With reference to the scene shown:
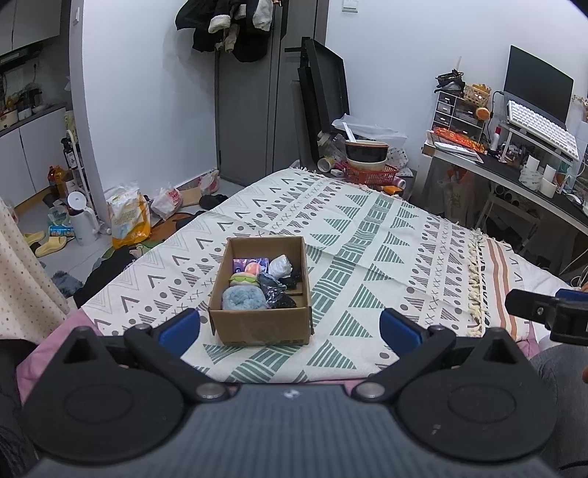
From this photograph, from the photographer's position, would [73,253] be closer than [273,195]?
No

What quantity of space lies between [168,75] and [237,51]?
0.421 meters

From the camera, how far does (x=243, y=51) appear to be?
124.4 centimetres

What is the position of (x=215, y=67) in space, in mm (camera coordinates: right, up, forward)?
(-502, 1181, 1498)

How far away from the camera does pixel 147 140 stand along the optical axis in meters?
1.335

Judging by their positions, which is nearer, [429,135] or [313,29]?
[429,135]

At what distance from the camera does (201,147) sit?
173.2 centimetres

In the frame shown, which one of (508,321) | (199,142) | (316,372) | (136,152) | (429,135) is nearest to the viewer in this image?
(316,372)

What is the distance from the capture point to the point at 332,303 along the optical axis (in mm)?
526

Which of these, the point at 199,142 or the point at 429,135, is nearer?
the point at 429,135

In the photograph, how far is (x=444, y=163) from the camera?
1.091 metres

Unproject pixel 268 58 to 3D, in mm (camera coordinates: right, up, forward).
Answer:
(-131, 1072, 1307)

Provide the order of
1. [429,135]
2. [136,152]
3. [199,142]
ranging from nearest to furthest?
[429,135], [136,152], [199,142]

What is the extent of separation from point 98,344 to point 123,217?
4.581 ft

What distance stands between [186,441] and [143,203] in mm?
1492

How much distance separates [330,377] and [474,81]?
1241 millimetres

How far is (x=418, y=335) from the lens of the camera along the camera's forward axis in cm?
9.8

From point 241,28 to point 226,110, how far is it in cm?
62.1

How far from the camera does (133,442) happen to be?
37mm

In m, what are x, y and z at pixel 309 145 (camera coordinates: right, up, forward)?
(0.080, 0.416, 1.091)

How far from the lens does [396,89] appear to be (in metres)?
1.063

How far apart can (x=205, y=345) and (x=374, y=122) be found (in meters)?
1.224

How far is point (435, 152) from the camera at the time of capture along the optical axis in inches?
29.36
